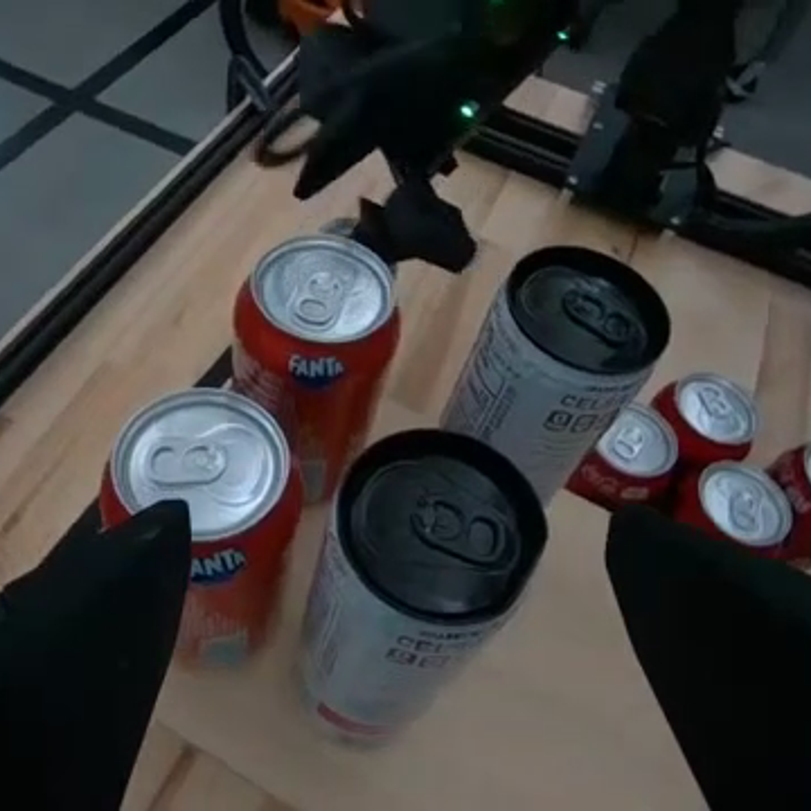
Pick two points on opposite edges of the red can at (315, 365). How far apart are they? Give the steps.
Physical span ≈ 5.7 cm
Edges: (235, 339), (379, 386)
Apparent span = √((379 - 235)² + (386 - 339)²) = 151 px
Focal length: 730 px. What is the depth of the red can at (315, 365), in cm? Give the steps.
Depth = focal length · physical span / apparent span = 730 · 5.7 / 151 = 27.6 cm
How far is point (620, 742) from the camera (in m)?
0.313
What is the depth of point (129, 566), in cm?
8.2
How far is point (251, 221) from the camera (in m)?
0.666
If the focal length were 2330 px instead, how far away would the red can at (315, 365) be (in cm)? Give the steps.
Depth = focal length · physical span / apparent span = 2330 · 5.7 / 151 = 88.0 cm
